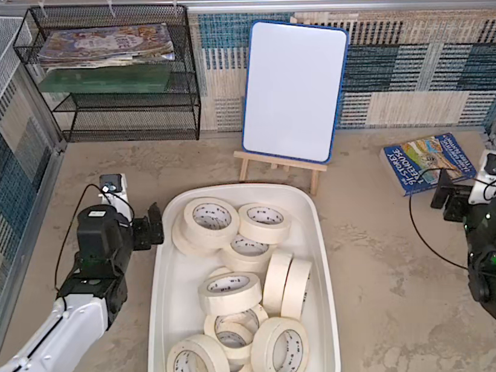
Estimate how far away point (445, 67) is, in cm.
113.6
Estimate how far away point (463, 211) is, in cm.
78.3
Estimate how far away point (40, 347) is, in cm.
49.9
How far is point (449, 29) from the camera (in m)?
1.05
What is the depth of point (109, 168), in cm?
117.2
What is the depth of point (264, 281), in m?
0.85
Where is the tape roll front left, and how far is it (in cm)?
(199, 364), 75.8 cm
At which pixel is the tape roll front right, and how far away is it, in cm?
(281, 346), 85.8 cm
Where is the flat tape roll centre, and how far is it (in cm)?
(237, 291), 81.7 cm
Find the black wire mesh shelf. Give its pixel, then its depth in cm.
(129, 73), 106.0 cm
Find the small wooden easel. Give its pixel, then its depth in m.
(315, 168), 1.057 m
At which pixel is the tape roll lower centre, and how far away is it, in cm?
(236, 330), 85.5 cm
